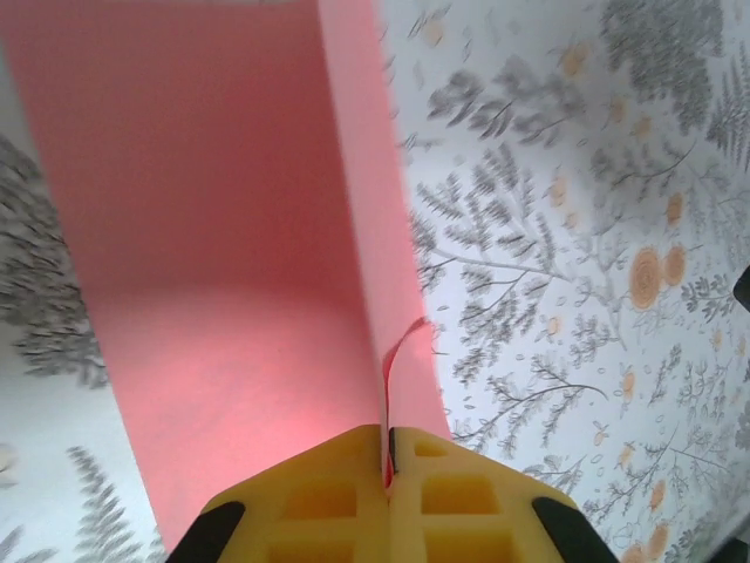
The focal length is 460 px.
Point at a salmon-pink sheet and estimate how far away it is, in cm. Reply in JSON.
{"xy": [183, 122], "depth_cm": 12.4}
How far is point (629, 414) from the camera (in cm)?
29.0
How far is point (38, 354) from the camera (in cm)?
11.2
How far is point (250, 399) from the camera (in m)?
0.143
